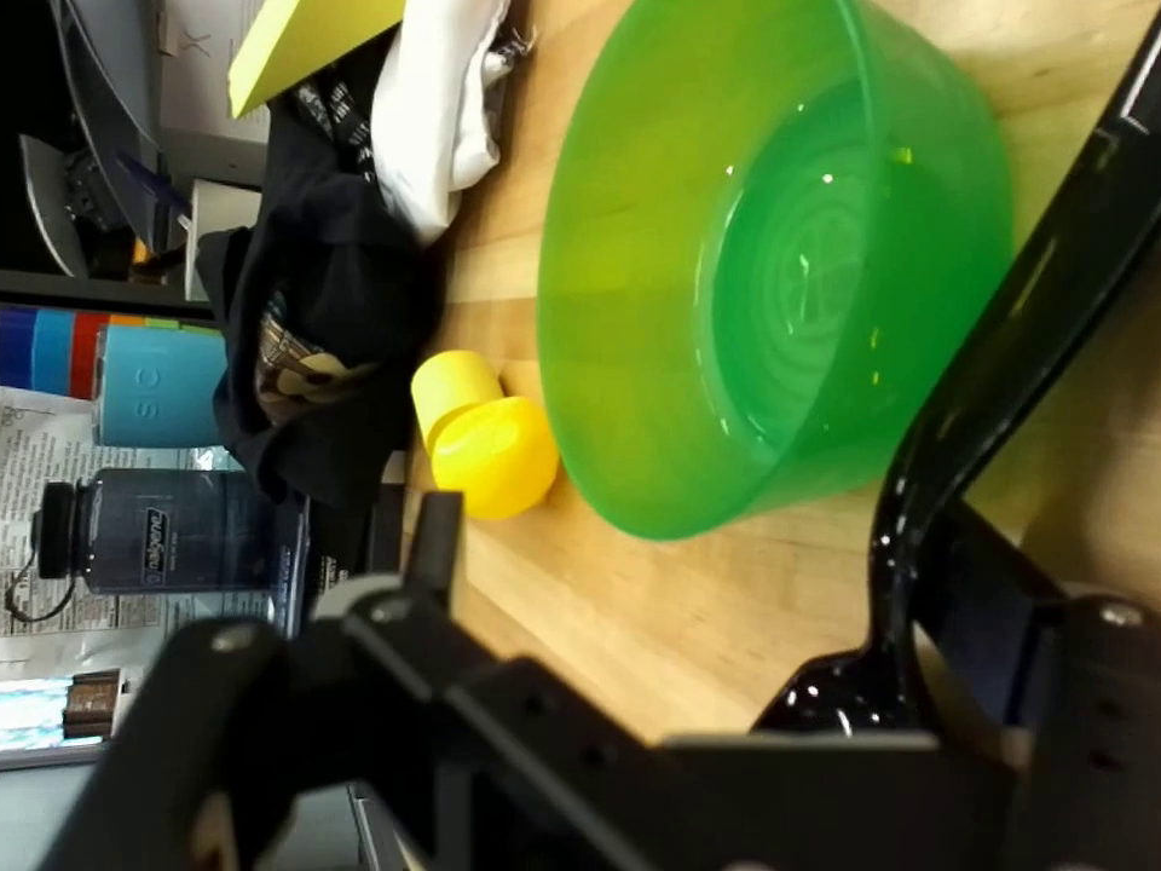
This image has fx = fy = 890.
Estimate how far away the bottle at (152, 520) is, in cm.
60.8
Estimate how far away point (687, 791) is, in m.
0.07
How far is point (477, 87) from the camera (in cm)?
37.6
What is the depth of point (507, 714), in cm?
8.8
